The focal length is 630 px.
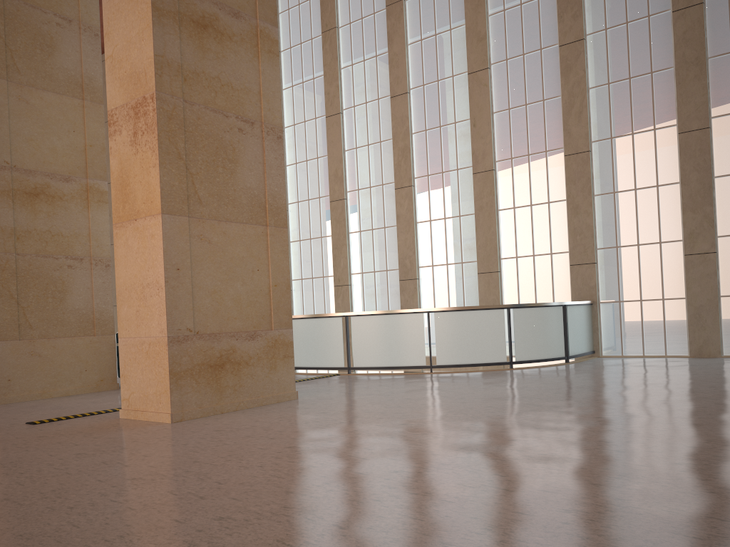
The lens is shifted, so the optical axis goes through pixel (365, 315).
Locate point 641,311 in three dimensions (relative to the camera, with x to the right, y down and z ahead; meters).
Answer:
(8.30, -0.10, 18.96)

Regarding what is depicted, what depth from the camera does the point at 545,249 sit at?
20753 millimetres

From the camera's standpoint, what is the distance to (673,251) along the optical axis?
18412mm

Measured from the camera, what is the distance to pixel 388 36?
24.1m

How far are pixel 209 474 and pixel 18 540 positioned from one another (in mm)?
2128

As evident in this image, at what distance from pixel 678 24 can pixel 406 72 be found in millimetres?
9311

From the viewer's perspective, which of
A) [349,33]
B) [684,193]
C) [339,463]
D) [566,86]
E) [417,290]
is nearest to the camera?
[339,463]

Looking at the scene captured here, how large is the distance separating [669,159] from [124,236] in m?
15.3

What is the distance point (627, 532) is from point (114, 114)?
10.7 meters

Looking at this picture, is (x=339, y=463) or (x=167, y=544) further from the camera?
(x=339, y=463)

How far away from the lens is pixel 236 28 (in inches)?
477

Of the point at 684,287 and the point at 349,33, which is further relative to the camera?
the point at 349,33

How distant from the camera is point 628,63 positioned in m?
19.0

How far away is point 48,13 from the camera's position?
1592 cm

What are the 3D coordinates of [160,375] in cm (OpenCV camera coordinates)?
(-348, 104, 1072)

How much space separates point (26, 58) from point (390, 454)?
14.2 metres

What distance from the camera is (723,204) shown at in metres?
17.6

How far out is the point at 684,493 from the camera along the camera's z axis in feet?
17.5

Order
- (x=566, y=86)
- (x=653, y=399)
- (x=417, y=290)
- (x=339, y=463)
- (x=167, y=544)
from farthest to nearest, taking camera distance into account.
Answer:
(x=417, y=290), (x=566, y=86), (x=653, y=399), (x=339, y=463), (x=167, y=544)

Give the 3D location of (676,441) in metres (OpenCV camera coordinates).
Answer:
(3.63, 1.47, 7.34)

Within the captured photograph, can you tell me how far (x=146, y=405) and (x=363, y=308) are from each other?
1493 cm

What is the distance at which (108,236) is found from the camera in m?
16.9

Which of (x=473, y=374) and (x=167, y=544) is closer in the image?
(x=167, y=544)
